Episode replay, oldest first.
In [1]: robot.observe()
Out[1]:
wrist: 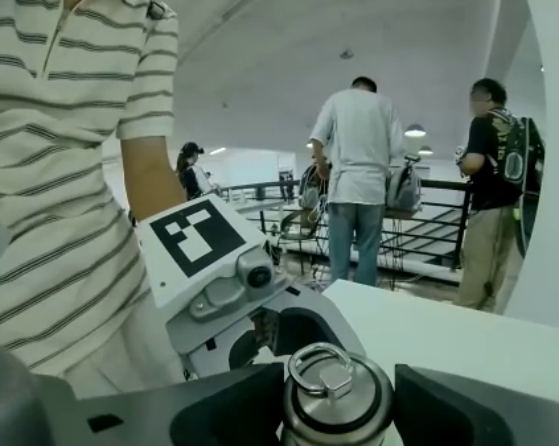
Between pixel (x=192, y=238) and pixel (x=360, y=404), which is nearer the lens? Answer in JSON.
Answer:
{"estimate": "pixel (x=360, y=404)"}
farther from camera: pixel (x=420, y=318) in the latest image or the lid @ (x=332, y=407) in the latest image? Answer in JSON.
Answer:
{"estimate": "pixel (x=420, y=318) in the latest image"}
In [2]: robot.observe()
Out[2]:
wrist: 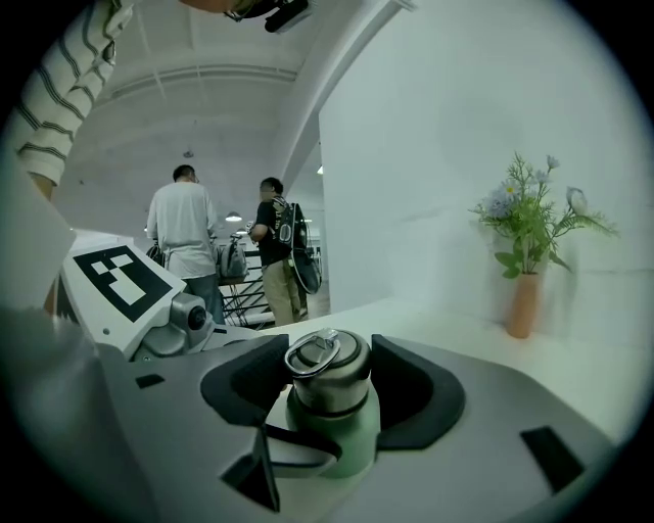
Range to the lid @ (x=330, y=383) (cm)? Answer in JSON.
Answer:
{"estimate_cm": 7.6}
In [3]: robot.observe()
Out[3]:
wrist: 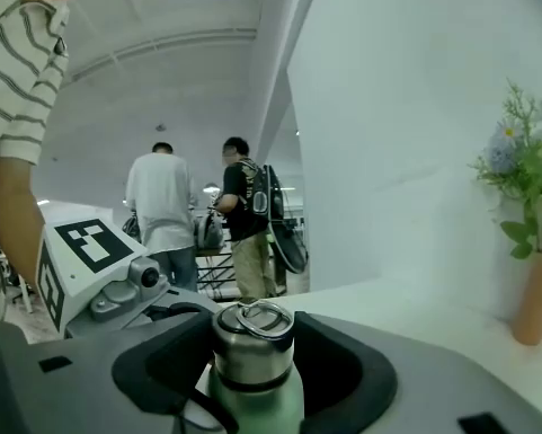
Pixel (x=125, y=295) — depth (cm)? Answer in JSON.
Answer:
{"estimate_cm": 8.4}
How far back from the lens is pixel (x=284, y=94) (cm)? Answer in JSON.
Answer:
{"estimate_cm": 146.4}
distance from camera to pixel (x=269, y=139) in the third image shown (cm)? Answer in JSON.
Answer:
{"estimate_cm": 239.1}
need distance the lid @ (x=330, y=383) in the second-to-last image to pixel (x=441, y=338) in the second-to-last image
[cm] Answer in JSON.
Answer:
{"estimate_cm": 32.5}
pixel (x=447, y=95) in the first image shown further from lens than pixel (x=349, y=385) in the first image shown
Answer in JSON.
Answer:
{"estimate": true}
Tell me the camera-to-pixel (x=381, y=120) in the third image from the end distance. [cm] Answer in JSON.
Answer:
{"estimate_cm": 109.8}
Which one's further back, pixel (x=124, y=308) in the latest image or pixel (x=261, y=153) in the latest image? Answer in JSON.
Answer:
{"estimate": "pixel (x=261, y=153) in the latest image"}
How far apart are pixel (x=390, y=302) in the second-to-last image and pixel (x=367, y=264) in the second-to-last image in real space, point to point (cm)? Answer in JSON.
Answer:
{"estimate_cm": 24.6}
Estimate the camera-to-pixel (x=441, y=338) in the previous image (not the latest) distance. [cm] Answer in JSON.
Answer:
{"estimate_cm": 26.8}
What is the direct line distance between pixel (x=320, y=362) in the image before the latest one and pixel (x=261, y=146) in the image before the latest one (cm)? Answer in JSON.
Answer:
{"estimate_cm": 422.3}
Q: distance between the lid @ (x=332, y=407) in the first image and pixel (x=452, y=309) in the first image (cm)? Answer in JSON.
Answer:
{"estimate_cm": 34.5}
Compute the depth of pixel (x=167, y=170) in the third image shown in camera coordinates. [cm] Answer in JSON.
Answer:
{"estimate_cm": 112.0}
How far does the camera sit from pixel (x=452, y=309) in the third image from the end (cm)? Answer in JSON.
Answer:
{"estimate_cm": 23.9}
